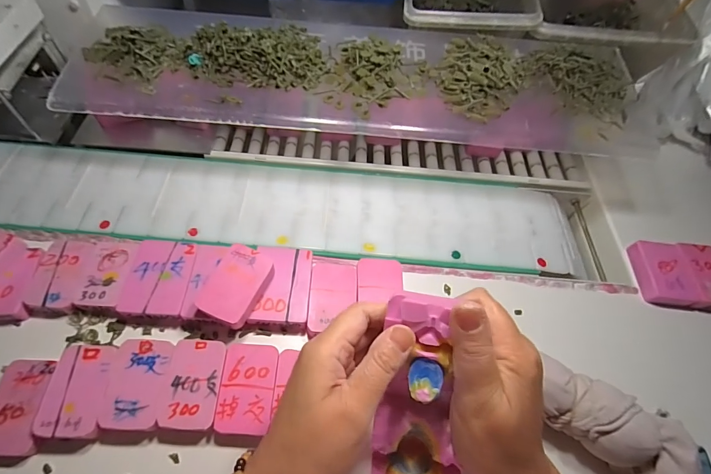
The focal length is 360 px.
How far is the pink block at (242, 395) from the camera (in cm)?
31.2
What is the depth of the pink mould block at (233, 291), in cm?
33.7
